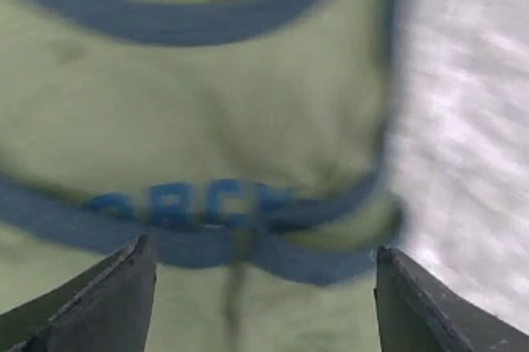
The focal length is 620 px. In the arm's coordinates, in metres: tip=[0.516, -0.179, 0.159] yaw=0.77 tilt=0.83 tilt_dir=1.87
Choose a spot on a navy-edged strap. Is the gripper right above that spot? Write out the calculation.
Navy-edged strap: pixel (224, 21)
Going straight down, the gripper lands at: (136, 176)
Gap right in the picture ≈ 0.039 m
Gap up in the picture ≈ 0.068 m
Picture right, in the arm's axes = (cos(yaw), sin(yaw)) = (cos(0.77), sin(0.77)) = (0.718, 0.696)
Picture up, in the arm's axes = (-sin(yaw), cos(yaw)) = (-0.696, 0.718)
Move = gap right * picture right + gap up * picture up = 0.039 * (0.718, 0.696) + 0.068 * (-0.696, 0.718) = (-0.019, 0.076) m
Target = tip + move = (0.516, -0.179) + (-0.019, 0.076) = (0.497, -0.103) m
Distance to move = sqrt((-0.019)^2 + 0.076^2) = 0.078 m
Lined up (within 0.02 m)? 0.078 >= 0.02, so no
